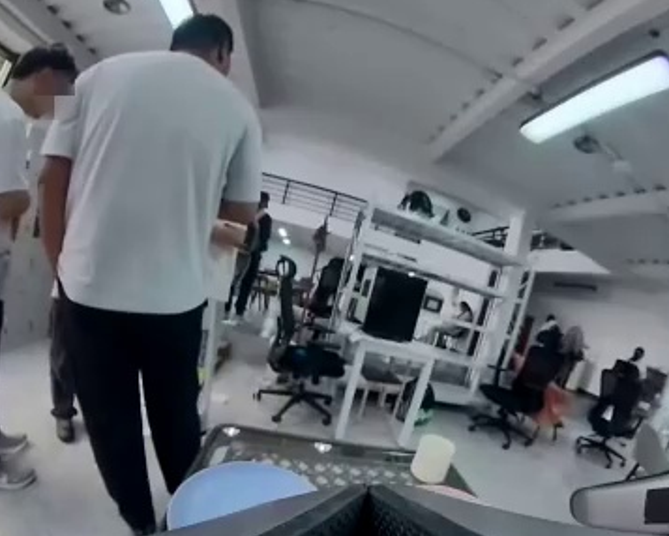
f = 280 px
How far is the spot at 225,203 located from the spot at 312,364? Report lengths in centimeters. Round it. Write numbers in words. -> one hundred forty-two centimetres
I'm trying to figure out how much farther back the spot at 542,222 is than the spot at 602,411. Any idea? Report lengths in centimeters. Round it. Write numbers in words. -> one hundred thirty-nine centimetres
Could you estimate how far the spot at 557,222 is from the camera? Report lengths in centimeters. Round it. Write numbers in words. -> three hundred twenty-seven centimetres
